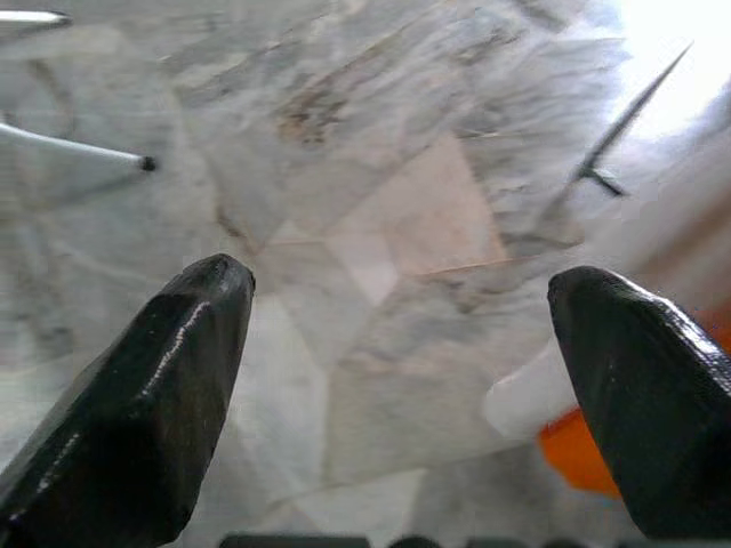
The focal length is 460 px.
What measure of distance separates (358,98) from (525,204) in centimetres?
43.6

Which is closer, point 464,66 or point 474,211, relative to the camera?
point 474,211

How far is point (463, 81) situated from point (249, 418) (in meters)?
0.870

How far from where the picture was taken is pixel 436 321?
786mm

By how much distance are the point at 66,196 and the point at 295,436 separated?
2.050 feet

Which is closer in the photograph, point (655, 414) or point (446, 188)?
point (655, 414)

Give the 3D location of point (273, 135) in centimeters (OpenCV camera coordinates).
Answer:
(-19.2, -28.1, 96.0)

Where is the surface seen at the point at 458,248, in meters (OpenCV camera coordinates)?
(0.171, -0.040, 0.854)

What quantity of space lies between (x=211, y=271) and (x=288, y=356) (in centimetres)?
67.8

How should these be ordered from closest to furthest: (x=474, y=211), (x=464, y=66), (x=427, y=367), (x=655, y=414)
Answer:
(x=655, y=414), (x=427, y=367), (x=474, y=211), (x=464, y=66)

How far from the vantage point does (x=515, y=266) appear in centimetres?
84.2

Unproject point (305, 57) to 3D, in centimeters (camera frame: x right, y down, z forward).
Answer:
(-14.3, -50.6, 109.6)

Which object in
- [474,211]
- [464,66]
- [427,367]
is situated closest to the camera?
[427,367]

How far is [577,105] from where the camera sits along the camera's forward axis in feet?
3.485

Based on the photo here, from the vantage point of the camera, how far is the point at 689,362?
0.206ft

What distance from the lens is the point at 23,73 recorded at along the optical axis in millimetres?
1011

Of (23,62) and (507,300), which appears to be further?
(23,62)

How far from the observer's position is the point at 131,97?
0.991m

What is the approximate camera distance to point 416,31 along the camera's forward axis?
1.174 meters

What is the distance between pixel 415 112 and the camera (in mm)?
1018

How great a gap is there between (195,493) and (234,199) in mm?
852

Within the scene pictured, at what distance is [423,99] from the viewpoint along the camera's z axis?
3.416 ft

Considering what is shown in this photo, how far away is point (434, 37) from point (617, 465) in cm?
126.3
